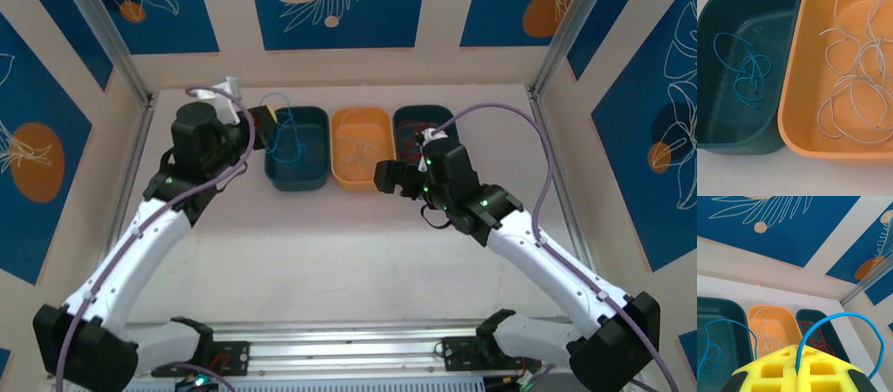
[INFO] point (765,62) distance to camera (m): 0.465
[INFO] point (705,49) to point (765,62) dist (m): 0.086
[INFO] foreground pick, point (833,182) vs point (717,126): point (833,182)
[INFO] more distant of point (705,49) / point (791,49): point (705,49)
[INFO] measured distance point (833,182) to point (753,181) (m): 0.105
[INFO] sensor-to-point (703,133) distance (m): 0.444
[INFO] point (753,181) distance from lens (m): 0.386
